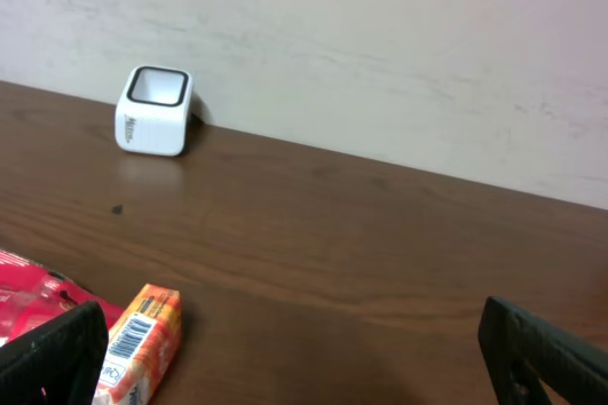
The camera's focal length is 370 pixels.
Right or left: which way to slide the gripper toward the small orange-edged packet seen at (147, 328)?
Left, as far as I can tell.
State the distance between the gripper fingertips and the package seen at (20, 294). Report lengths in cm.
22.0 cm from the fingertips.
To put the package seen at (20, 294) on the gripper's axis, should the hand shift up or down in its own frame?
For pointing at the package seen at (20, 294), the required vertical shift in the gripper frame is down.
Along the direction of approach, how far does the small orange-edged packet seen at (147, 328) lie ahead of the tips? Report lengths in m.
Around 0.091 m forward.
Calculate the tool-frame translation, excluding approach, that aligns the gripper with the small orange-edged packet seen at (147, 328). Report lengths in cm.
The gripper should go 8.2 cm left and 8.7 cm down.
